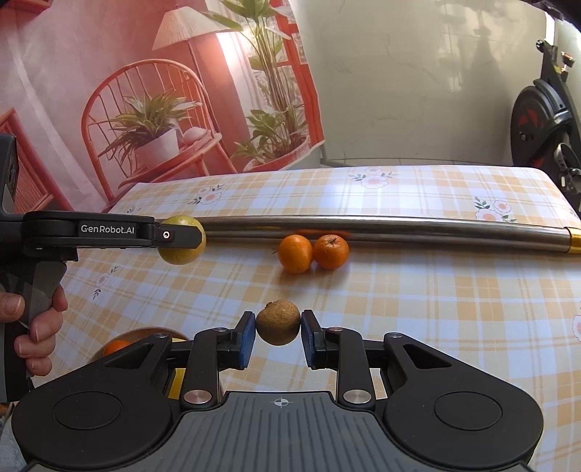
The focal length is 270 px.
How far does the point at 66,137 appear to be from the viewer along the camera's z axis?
0.52 metres

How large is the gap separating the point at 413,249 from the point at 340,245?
8.1cm

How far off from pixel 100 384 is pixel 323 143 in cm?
132.3

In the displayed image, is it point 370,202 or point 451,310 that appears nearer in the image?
point 451,310

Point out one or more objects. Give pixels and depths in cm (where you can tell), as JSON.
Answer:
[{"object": "bowl", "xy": [145, 332]}, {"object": "printed backdrop", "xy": [145, 109], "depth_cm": 64.2}, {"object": "brown fruit", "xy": [279, 322], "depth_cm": 12.8}, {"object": "tabletop", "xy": [436, 309], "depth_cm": 20.8}, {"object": "steel tube", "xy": [363, 227], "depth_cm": 27.1}]

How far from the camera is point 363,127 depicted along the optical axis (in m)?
1.20

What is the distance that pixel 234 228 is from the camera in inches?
13.10

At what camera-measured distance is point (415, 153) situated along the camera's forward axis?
121.5 cm

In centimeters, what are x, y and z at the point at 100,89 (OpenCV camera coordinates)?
(-48.7, -45.1, 52.0)

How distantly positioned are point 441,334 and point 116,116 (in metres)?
0.85

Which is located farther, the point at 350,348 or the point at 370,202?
the point at 370,202

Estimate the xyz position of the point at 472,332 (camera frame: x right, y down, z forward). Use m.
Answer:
(0.166, 0.067, 0.180)

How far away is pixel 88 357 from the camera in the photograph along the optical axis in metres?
0.27

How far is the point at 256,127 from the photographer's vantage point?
931 mm

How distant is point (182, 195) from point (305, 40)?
94.2cm

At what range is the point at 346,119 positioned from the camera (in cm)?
119.6

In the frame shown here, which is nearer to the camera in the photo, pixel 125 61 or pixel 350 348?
pixel 350 348

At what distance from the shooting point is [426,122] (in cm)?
107.0
